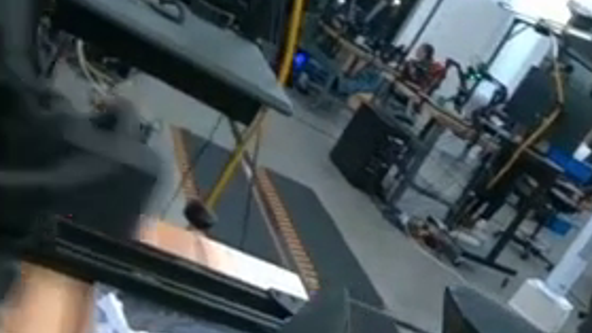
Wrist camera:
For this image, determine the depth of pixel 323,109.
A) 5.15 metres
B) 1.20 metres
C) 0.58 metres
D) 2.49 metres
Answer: A
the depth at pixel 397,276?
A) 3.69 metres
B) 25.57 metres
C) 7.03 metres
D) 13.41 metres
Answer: A
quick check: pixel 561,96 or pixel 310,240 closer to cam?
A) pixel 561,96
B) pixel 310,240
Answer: B
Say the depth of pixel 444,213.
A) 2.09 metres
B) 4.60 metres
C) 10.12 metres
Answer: B
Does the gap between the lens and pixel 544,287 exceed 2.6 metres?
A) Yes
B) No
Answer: A
